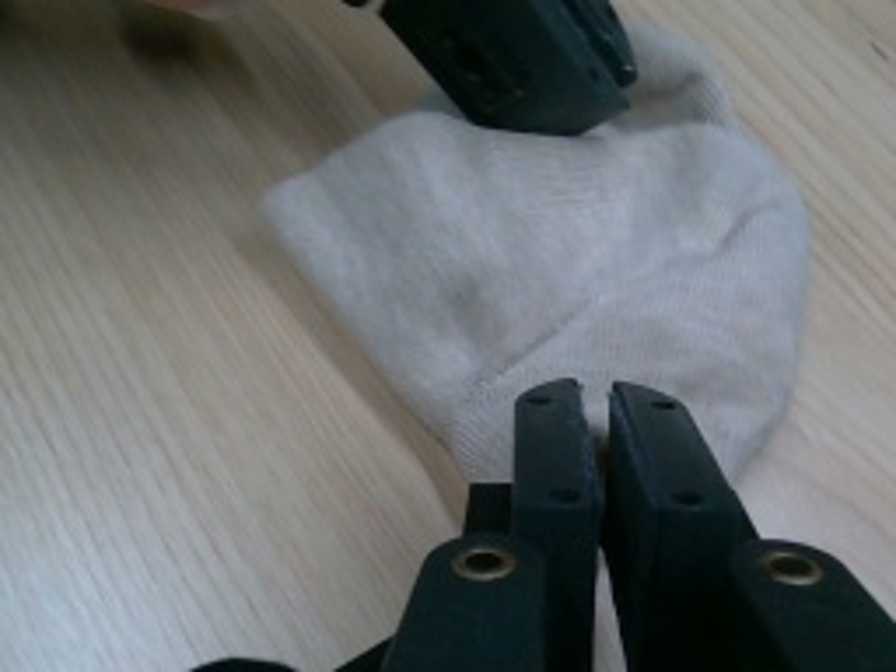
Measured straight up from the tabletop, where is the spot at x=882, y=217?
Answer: It's 0.0 cm up.
